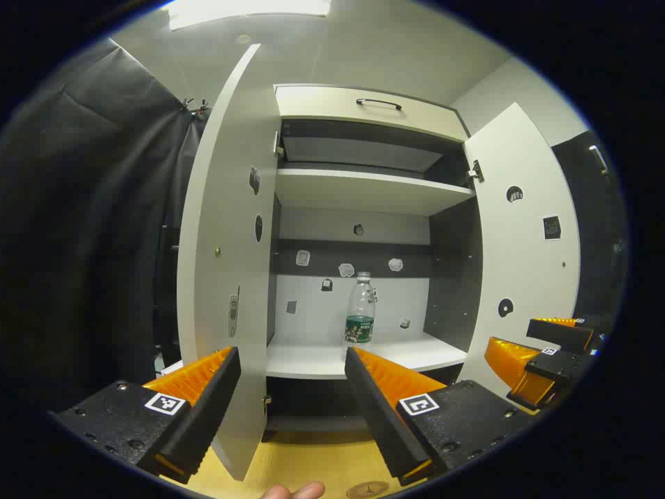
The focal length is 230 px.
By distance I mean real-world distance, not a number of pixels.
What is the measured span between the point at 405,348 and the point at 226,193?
61.3cm

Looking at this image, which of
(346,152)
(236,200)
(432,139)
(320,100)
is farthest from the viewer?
(346,152)

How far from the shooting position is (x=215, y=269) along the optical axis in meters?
0.148

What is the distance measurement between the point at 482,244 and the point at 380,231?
335 millimetres

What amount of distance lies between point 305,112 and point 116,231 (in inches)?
25.17

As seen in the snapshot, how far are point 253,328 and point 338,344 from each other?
0.395 meters

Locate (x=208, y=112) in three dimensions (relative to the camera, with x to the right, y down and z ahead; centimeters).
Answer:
(-52.9, -72.9, 71.1)

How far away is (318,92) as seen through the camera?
1.402 ft

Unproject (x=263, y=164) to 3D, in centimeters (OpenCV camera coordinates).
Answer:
(-9.6, -14.2, 29.0)

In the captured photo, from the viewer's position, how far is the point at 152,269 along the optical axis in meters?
0.562

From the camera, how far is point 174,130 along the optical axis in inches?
23.19

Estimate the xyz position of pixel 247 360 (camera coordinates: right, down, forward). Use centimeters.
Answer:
(-10.0, 15.7, 22.8)

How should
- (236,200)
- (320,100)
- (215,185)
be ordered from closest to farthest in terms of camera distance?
(215,185) < (236,200) < (320,100)

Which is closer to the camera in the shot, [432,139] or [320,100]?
[320,100]

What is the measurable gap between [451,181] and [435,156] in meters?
0.110

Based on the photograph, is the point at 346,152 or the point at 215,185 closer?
the point at 215,185

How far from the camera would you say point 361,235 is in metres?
0.695

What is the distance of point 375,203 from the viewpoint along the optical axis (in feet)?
2.045

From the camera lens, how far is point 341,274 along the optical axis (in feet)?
2.219

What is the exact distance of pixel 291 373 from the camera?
14.59 inches

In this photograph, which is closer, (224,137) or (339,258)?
(224,137)

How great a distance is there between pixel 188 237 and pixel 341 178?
0.390 m

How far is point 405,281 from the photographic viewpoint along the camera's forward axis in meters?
0.709
